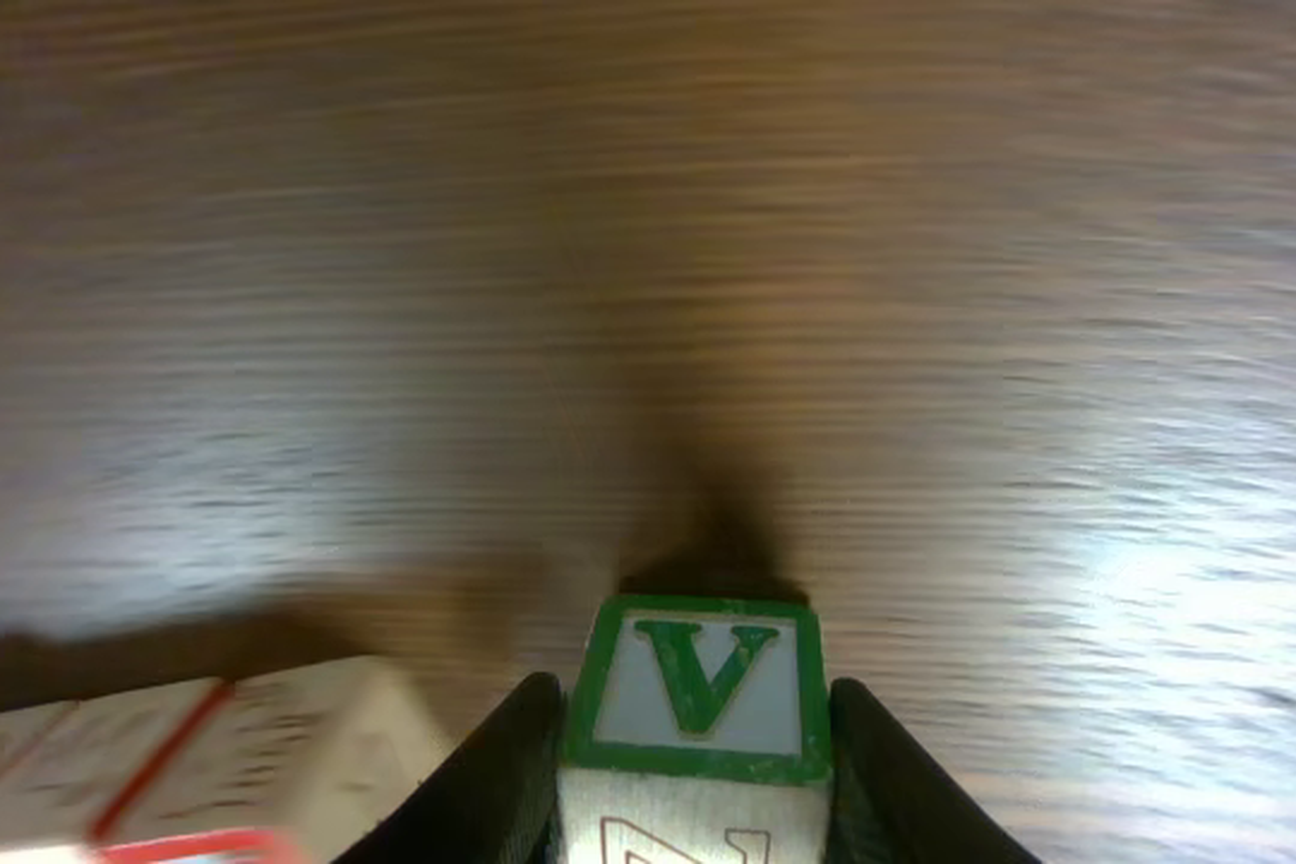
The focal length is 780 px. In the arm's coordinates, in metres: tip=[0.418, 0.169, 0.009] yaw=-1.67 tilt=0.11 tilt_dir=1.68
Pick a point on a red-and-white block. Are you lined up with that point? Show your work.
Red-and-white block: at (320, 745)
Where the gripper would land: (687, 716)
Error right in the picture ≈ -0.051 m
Error up in the picture ≈ -0.013 m
Picture right, in the arm's axes = (cos(yaw), sin(yaw)) = (cos(-1.67), sin(-1.67)) = (-0.099, -0.995)
Picture up, in the arm's axes = (-sin(yaw), cos(yaw)) = (0.995, -0.099)
Move = error right × picture right + error up × picture up = -0.051 × (-0.099, -0.995) + (-0.013) × (0.995, -0.099) = (-0.008, 0.052) m
New position = tip + move = (0.418, 0.169) + (-0.008, 0.052) = (0.410, 0.221) m
Length of the move = √((-0.008)² + 0.052²) = 0.053 m
Lined up (within 0.02 m)? 0.053 ≥ 0.02, so no
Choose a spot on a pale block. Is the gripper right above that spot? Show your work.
Pale block: at (692, 778)
Where the gripper would land: (687, 716)
Error right in the picture ≈ 0.002 m
Error up in the picture ≈ 0.007 m, ignoring height (the point only appears below the landing spot because of the viewpoint)
Picture right, in the arm's axes = (cos(yaw), sin(yaw)) = (cos(-1.67), sin(-1.67)) = (-0.099, -0.995)
Picture up, in the arm's axes = (-sin(yaw), cos(yaw)) = (0.995, -0.099)
Move = error right × picture right + error up × picture up = 0.002 × (-0.099, -0.995) + 0.007 × (0.995, -0.099) = (0.007, -0.003) m
New position = tip + move = (0.418, 0.169) + (0.007, -0.003) = (0.425, 0.166) m
Length of the move = √(0.007² + (-0.003)²) = 0.008 m
Lined up (within 0.02 m)? 0.008 < 0.02, so yes
